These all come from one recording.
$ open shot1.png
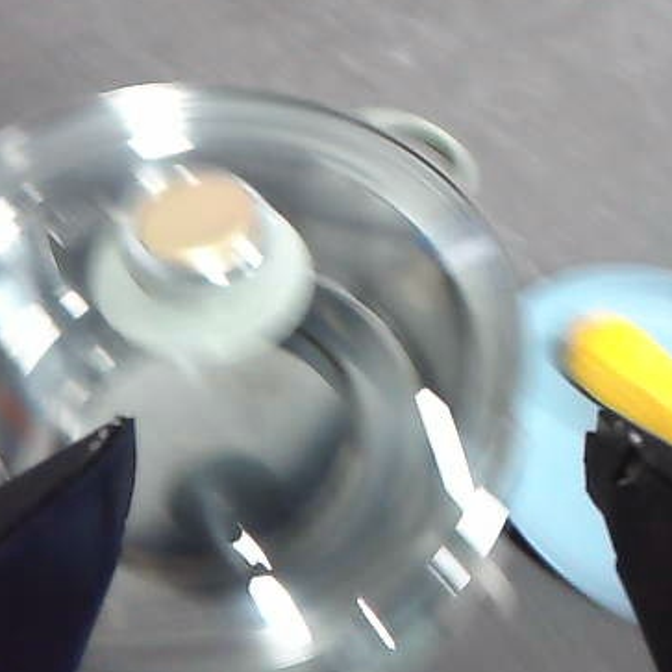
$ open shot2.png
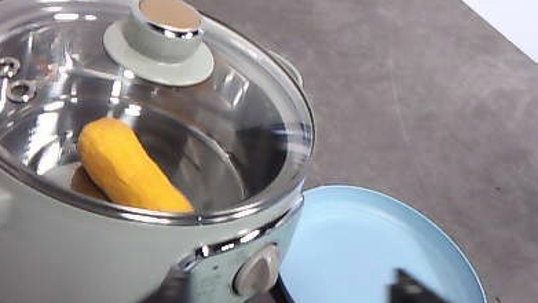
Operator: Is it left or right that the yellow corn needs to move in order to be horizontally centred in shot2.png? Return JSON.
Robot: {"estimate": "right"}
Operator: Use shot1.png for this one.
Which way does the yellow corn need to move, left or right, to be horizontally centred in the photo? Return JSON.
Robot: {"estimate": "left"}
